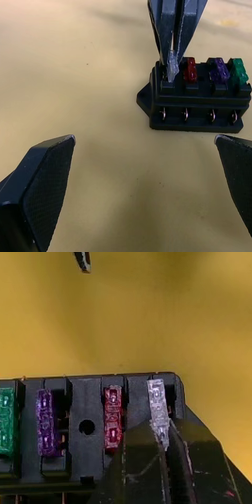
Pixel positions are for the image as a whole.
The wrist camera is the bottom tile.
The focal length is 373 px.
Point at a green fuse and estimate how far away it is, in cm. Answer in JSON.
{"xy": [4, 424], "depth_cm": 12.1}
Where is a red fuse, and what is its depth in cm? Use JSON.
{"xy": [111, 407], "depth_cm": 12.4}
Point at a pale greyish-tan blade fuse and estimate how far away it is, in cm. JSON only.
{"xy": [158, 400], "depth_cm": 10.8}
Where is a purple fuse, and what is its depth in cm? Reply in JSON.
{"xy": [45, 424], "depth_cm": 12.2}
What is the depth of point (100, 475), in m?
0.121
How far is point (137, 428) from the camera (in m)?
0.091
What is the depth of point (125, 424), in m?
0.124
